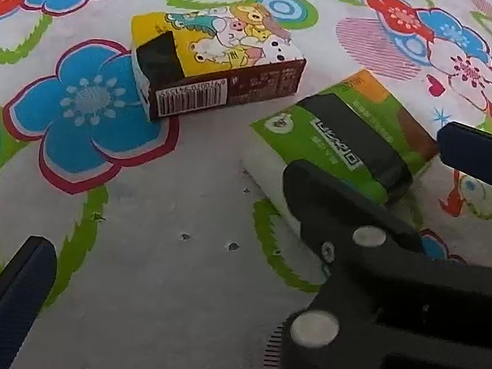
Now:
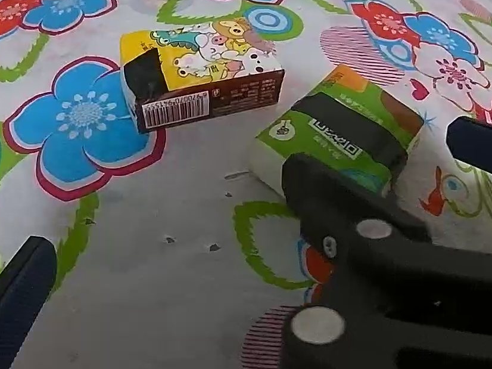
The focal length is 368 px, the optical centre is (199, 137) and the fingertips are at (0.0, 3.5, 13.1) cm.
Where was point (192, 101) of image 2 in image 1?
[209, 88]
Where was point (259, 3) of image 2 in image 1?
out of view
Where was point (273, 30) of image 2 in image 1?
[289, 18]
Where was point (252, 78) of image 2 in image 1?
[273, 67]
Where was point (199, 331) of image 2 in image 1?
[218, 337]
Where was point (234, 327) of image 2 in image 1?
[256, 333]
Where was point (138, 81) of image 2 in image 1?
[151, 65]
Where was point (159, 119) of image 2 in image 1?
[173, 107]
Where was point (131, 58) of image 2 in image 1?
[144, 41]
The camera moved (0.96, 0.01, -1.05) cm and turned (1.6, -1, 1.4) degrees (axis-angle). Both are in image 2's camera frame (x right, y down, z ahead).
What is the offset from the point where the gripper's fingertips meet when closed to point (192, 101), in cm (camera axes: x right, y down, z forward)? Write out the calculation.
Same point in image 1: (209, 88)
Lens distortion: small
With the camera's turn undone = (209, 88) rotated by (-1.6, 1, -1.4) degrees = (214, 98)
Disparity in x = 214 − 192 = 22 px
Pixels from centre = 214 − 199 = 15 px
Depth = (focal length × move right − pixels from centre × move ahead) / disparity = (368 × 0.96 − 15 × (-1.05)) / 22 = (353.28 − (-15.75)) / 22 = 369.03 / 22 = 16.8 cm
Right of the camera = (x − centre x) × depth / focal length = (192 − 199) × 16.8 / 368 = -0.3 cm
Down from the camera = (y − centre y) × depth / focal length = (101 − 137) × 16.8 / 368 = -1.6 cm
Offset = (right, down, depth) − fingertips = (-0.3, -1.6, 16.8) − (0.0, 3.5, 13.1) = (-0.3, -5.1, 3.7) cm
Between the fingers? no
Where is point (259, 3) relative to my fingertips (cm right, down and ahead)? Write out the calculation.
Same point in image 1: out of view, so can't triangulate
Depth ≈ 25.6 cm
Right of the camera ≈ 4.5 cm
Down from the camera ≈ -9.9 cm
Offset = (right, down, depth) − fingertips = (4.5, -9.9, 25.6) − (0.0, 3.5, 13.1) = (4.5, -13.4, 12.5) cm
Between the fingers? no
